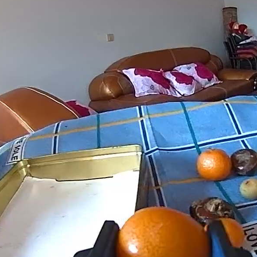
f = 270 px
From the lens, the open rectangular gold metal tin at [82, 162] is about 38.3 centimetres away.
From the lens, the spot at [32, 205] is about 33.9 centimetres away.
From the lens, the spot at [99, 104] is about 266.2 centimetres away.
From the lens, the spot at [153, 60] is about 303.7 centimetres away.
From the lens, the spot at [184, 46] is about 368.7 centimetres away.
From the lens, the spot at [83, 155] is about 37.9 centimetres away.
